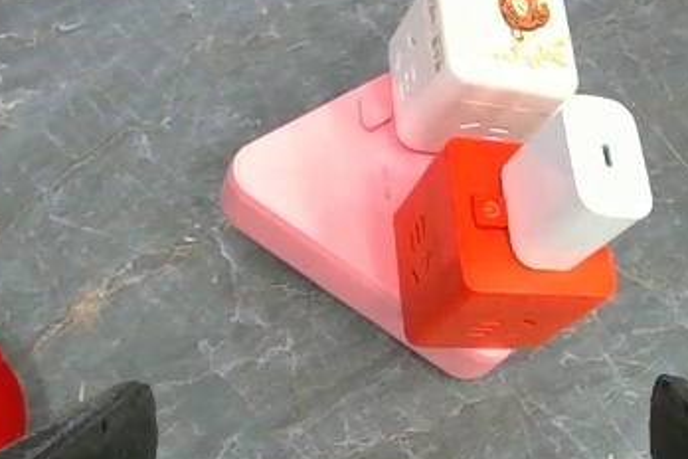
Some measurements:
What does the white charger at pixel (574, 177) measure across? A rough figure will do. 2 inches
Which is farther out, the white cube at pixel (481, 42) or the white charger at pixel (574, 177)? the white cube
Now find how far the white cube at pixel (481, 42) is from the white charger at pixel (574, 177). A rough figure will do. 3 inches
